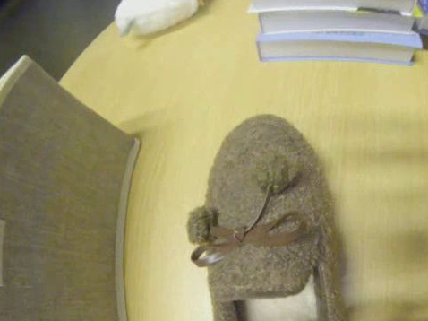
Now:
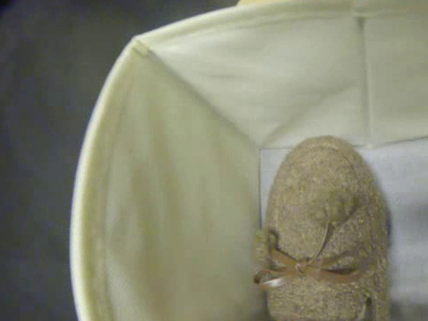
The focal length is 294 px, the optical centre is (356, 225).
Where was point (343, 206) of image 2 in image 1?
moved
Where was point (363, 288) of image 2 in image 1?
moved
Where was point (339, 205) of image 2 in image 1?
moved
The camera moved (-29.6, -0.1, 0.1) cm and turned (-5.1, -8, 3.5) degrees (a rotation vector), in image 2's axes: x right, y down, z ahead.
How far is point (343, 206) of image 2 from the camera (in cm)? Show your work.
Same point in image 1: it moved, so can't triangulate
Depth by eye ≈ 16.7 cm
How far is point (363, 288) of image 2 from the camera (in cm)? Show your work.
Same point in image 1: it moved, so can't triangulate
Depth by eye ≈ 15.0 cm
